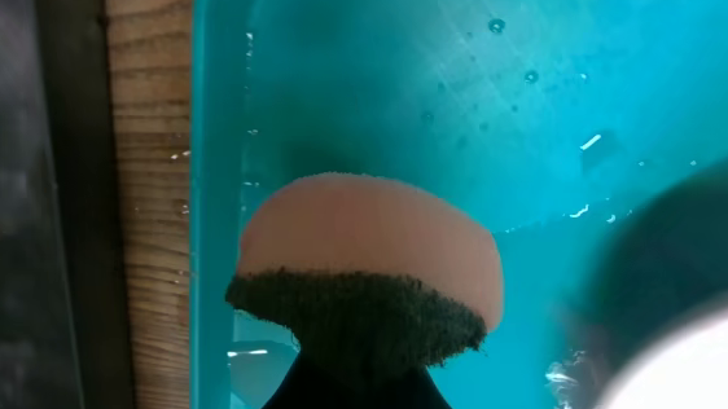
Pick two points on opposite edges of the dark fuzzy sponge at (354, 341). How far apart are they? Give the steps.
True size: about 1.7 cm
Edge pixels: (352, 387), (358, 273)
Size in pixels = sqrt((358 - 352)^2 + (387 - 273)^2) = 114 px
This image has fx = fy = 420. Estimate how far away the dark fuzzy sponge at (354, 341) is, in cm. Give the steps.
Depth = focal length * true size / size in pixels = 420 * 1.7 / 114 = 6.3 cm
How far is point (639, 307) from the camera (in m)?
0.18
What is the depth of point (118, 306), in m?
0.18
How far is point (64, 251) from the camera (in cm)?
17.2
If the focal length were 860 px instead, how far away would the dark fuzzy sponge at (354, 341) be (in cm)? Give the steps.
Depth = focal length * true size / size in pixels = 860 * 1.7 / 114 = 12.8 cm
